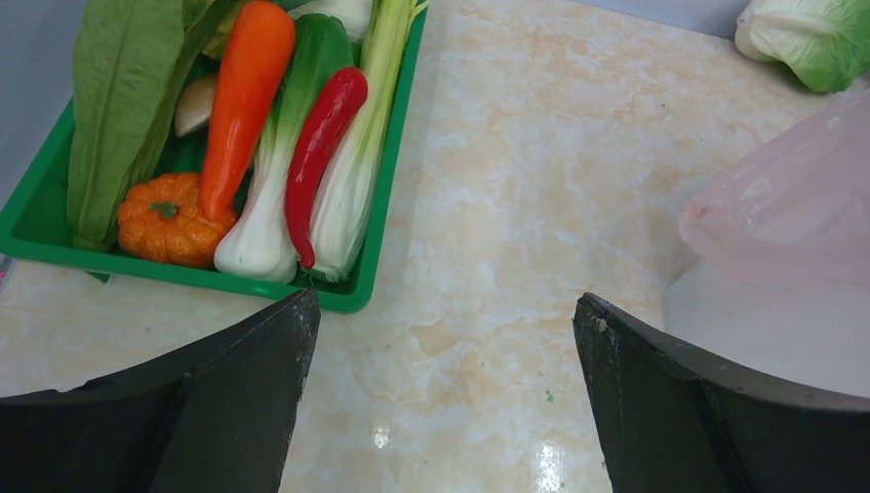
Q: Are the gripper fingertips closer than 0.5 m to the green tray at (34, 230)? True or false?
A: true
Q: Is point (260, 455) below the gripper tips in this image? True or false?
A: true
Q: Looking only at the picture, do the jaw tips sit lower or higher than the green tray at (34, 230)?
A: lower
